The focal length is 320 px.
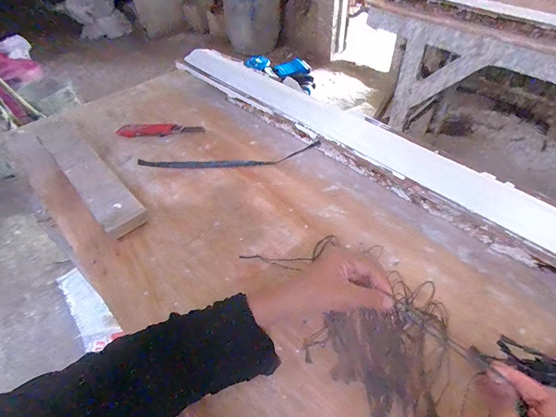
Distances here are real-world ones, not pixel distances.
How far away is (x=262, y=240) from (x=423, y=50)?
3.741 ft

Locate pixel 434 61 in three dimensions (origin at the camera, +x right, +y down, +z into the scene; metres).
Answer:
(0.599, -0.564, 1.226)

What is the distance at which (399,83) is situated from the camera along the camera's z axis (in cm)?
134.7

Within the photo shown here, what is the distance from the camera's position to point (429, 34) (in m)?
1.188

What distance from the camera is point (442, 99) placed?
182.6 cm

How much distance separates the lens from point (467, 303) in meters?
0.421

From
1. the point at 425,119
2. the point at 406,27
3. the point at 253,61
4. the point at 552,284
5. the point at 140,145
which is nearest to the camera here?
the point at 552,284

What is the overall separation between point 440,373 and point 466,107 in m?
2.027

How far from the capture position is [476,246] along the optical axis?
0.485m

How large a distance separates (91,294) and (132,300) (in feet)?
3.555

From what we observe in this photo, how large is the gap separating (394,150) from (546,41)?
2.680ft

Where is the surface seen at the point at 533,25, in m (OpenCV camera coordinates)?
(0.800, -0.575, 1.002)

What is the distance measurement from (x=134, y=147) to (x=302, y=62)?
5.799 ft

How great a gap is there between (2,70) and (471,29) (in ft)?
8.774

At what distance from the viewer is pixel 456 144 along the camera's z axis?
200.4 centimetres

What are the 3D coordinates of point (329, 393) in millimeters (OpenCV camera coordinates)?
(57, 206, 356)

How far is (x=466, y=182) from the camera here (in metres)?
0.543

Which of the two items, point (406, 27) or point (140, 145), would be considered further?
point (406, 27)

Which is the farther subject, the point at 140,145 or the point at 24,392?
the point at 140,145

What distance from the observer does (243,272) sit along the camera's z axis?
1.518ft

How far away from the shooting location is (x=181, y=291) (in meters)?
0.442

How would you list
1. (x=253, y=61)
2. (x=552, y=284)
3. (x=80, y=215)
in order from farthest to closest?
(x=253, y=61), (x=80, y=215), (x=552, y=284)
